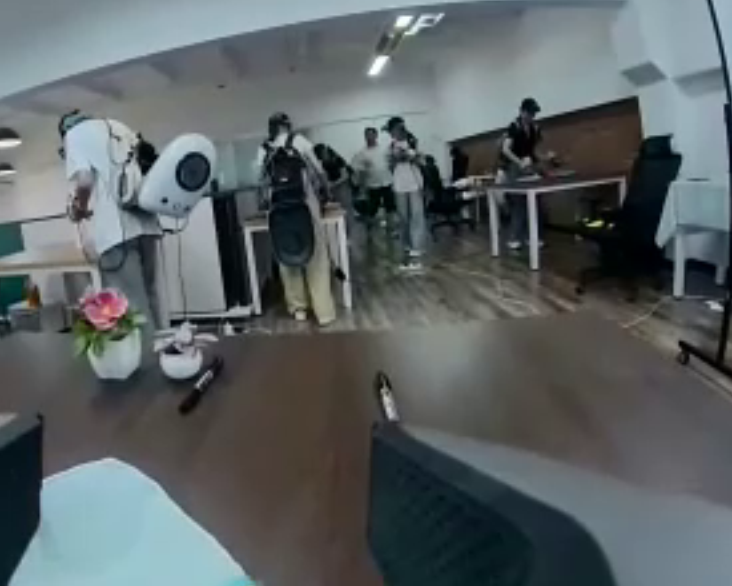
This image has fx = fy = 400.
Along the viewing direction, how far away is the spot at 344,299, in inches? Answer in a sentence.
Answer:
The spot at 344,299 sits 120.9 in from the camera.
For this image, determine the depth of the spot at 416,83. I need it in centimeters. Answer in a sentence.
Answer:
Relative to the camera, the spot at 416,83 sits at a depth of 506.2 cm.
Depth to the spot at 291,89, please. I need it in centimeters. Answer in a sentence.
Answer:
Relative to the camera, the spot at 291,89 sits at a depth of 482.2 cm.
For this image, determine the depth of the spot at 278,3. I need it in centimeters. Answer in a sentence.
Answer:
In camera coordinates, the spot at 278,3 has a depth of 226.4 cm.
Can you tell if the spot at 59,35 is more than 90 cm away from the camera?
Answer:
Yes
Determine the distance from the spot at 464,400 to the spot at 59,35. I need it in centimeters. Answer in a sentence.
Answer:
The estimated distance from the spot at 59,35 to the spot at 464,400 is 344.8 cm.
